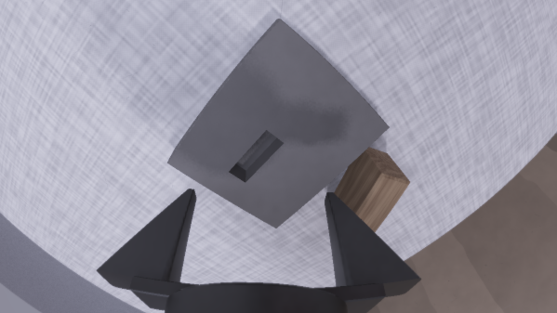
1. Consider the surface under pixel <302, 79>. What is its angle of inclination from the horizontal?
0°
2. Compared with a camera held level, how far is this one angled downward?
60°
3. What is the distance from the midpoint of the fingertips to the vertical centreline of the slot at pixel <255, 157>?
0.2cm
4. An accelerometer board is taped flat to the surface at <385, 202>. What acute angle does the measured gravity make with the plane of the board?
90°
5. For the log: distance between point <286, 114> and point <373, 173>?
6.2cm
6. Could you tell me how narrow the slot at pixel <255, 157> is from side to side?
1.3cm
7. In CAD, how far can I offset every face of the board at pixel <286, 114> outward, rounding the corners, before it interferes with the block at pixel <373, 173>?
0.5cm
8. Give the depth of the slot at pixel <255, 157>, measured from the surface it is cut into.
1.4cm
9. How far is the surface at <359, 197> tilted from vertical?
1°
